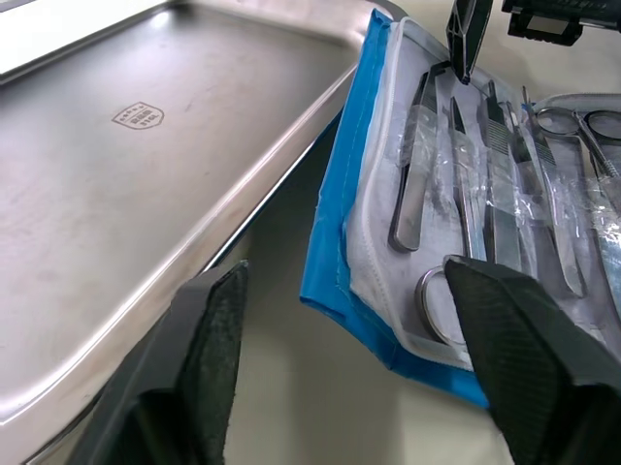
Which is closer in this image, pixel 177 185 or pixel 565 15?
pixel 177 185

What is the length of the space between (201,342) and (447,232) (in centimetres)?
8.4

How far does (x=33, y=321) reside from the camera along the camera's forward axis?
0.369 feet

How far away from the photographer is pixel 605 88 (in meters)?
0.223

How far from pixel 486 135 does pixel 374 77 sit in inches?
2.20

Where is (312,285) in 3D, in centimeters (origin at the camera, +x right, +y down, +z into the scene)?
(0.1, 1.2, 9.3)

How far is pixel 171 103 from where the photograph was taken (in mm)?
194

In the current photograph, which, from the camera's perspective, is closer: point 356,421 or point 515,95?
point 356,421

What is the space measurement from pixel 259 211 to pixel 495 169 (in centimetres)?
9.6

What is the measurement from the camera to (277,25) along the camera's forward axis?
0.268 metres

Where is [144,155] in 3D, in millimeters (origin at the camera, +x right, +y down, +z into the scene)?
(-73, -34, 167)

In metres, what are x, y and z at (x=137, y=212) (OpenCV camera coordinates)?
(-0.065, -0.008, 0.144)

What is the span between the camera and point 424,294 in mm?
105

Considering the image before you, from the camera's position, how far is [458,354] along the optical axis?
9.8 centimetres

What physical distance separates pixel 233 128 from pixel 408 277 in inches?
4.56

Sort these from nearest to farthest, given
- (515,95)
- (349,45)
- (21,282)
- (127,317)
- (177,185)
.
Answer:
1. (127,317)
2. (21,282)
3. (177,185)
4. (515,95)
5. (349,45)

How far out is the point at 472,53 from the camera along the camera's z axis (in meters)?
0.175

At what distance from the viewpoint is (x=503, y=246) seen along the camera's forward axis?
125mm

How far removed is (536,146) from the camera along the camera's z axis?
0.543 feet

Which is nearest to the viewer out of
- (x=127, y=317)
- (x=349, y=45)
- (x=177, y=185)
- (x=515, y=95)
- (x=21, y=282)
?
(x=127, y=317)

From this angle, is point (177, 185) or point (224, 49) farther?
point (224, 49)

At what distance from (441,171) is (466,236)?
0.026 m

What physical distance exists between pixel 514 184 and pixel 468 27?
7.7 centimetres
